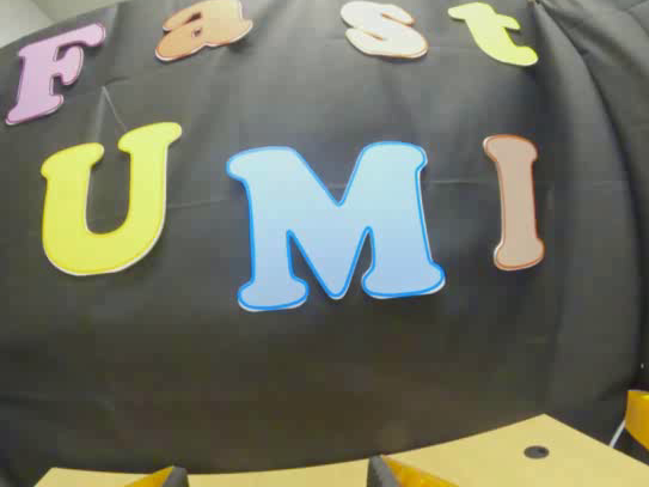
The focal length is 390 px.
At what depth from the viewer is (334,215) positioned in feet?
2.31

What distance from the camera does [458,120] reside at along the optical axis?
2.583ft

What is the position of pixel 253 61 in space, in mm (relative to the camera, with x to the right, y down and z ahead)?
(-135, -459, 745)

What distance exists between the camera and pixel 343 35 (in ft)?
2.58

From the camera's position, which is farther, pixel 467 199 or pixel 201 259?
pixel 467 199

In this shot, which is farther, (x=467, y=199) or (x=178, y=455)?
(x=467, y=199)

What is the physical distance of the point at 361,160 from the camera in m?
0.73

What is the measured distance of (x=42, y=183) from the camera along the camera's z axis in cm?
62.7

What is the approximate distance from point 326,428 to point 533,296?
55.3cm

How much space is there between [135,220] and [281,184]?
0.923 ft

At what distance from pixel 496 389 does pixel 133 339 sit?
75.7 cm

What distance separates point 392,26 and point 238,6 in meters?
0.37

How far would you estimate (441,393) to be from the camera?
0.69 metres

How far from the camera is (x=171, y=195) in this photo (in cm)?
66.9

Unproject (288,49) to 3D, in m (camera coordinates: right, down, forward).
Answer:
(-0.060, -0.496, 0.755)

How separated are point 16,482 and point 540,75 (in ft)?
5.89

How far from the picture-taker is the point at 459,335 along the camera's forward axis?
0.72m

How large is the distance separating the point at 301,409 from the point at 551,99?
3.457 feet

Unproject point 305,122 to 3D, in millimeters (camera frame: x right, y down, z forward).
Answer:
(-31, -275, 732)

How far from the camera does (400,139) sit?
76.2cm
